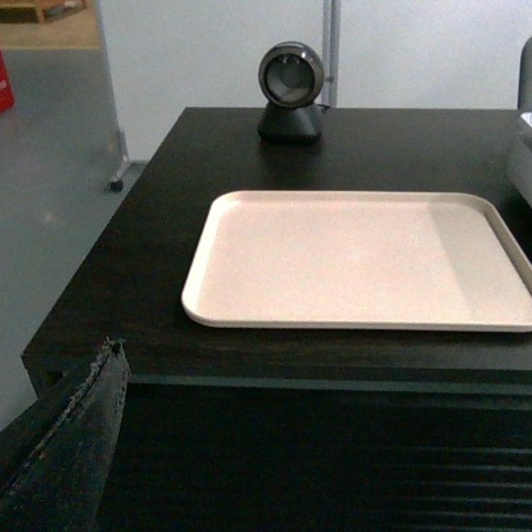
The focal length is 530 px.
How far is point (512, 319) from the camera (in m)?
0.427
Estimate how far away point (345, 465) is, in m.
0.441
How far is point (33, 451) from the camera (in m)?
0.072
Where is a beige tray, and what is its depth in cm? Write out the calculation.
Location: (375, 261)
Opposite edges: (194, 258), (529, 263)
Span in the image = √((529 − 194)² + (263 − 258)²) = 335 px
True span ≈ 30.5 cm
Depth = focal length × true span ÷ span in the image = 530 × 30.5 ÷ 335 = 48.3 cm
